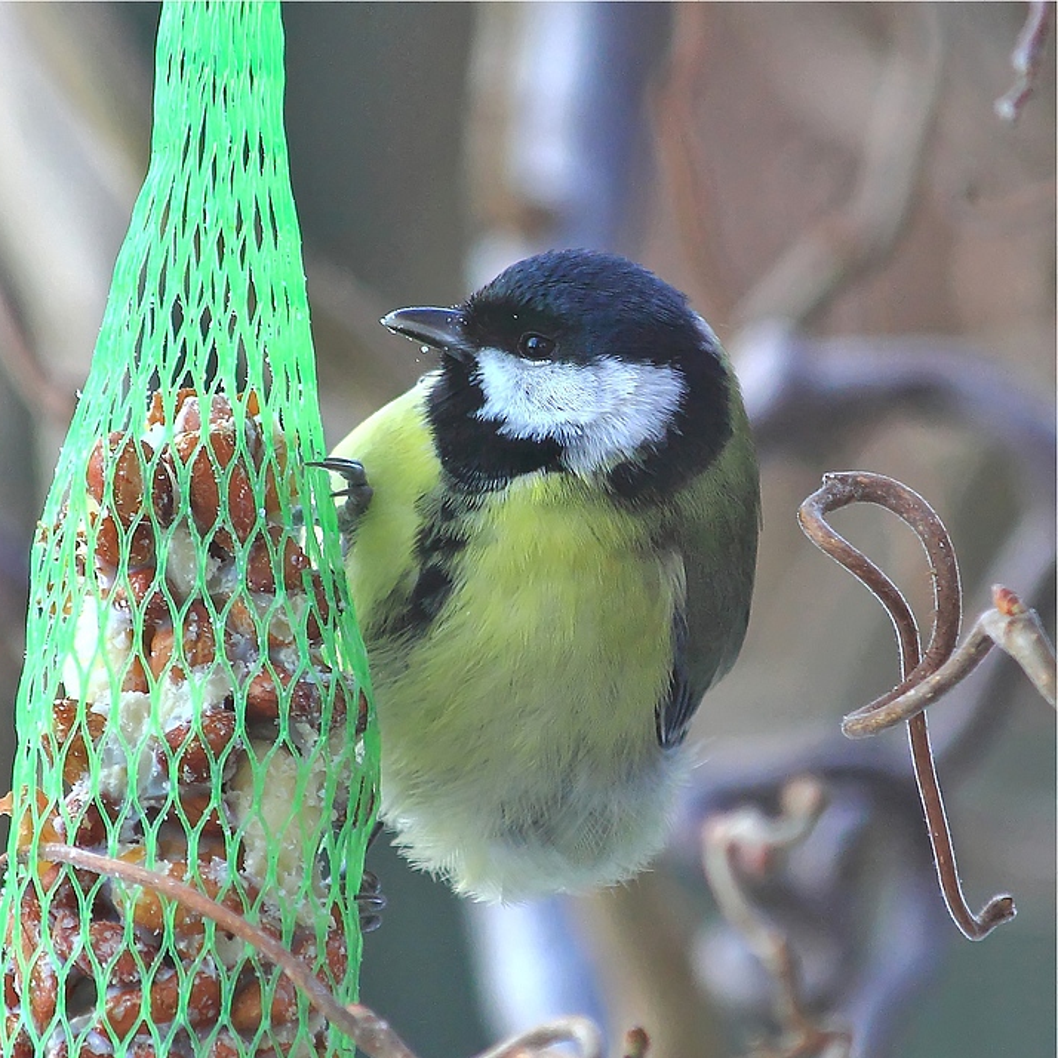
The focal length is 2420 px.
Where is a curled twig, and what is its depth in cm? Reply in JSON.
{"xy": [328, 1003], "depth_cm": 26.5}
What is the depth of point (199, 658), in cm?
31.2
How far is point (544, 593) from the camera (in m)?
0.35
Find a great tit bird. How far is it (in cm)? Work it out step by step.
Location: (549, 571)
Edges: (508, 900), (584, 251)
Apparent span = √((584 − 508)² + (900 − 251)²) = 653 px
Physical span ≈ 9.7 cm
Depth = focal length × physical span / apparent span = 2420 × 9.7 / 653 = 35.9 cm
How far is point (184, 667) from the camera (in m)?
0.31
